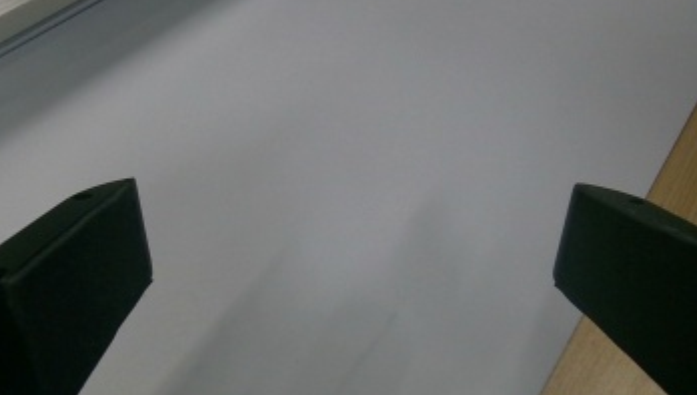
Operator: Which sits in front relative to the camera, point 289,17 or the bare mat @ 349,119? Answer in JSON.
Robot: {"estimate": "bare mat @ 349,119"}
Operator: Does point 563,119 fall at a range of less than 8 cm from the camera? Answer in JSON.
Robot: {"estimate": false}
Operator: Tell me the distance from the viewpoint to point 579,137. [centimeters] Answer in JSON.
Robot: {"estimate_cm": 18.0}
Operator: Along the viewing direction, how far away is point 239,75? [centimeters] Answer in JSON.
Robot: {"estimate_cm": 18.3}
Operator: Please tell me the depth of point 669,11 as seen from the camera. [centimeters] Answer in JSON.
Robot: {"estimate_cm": 23.0}
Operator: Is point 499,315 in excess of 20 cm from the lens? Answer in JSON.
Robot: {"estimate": false}
